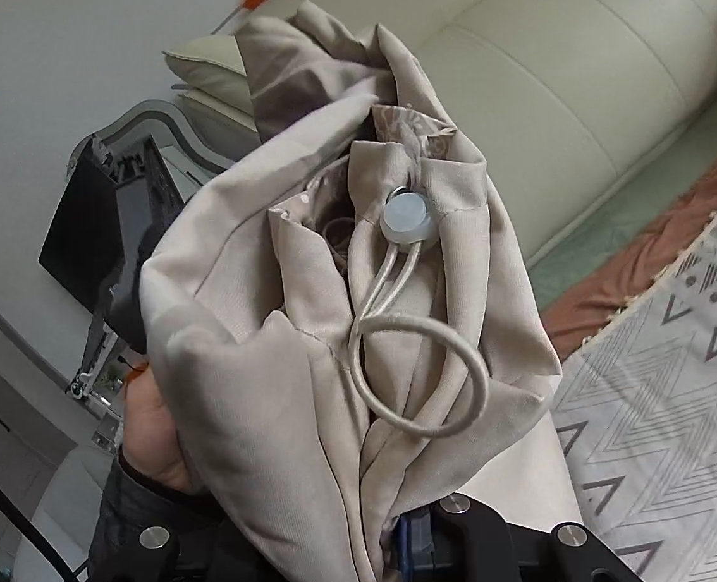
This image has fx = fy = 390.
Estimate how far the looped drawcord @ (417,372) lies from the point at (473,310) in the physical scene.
Around 2.0 cm
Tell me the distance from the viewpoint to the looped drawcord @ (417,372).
Around 9.5 cm
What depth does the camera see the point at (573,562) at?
Around 6.0 cm
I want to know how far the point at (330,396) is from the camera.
Around 8.9 cm
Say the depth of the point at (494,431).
Around 8.9 cm
